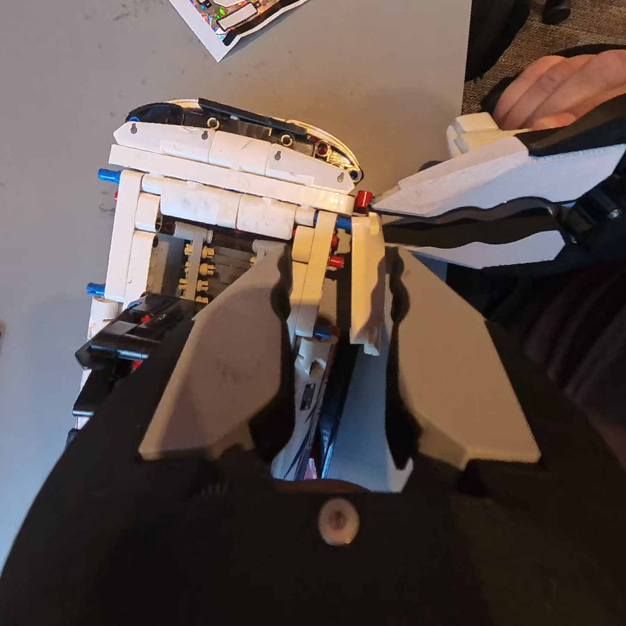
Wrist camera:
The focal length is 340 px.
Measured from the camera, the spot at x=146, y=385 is 0.080 meters away.
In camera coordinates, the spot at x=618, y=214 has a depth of 0.144 meters.
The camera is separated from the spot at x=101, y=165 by 0.201 meters.
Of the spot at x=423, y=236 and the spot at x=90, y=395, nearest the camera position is the spot at x=90, y=395.
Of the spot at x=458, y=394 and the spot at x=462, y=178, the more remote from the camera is the spot at x=462, y=178.
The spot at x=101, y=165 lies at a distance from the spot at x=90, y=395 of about 0.146 meters.
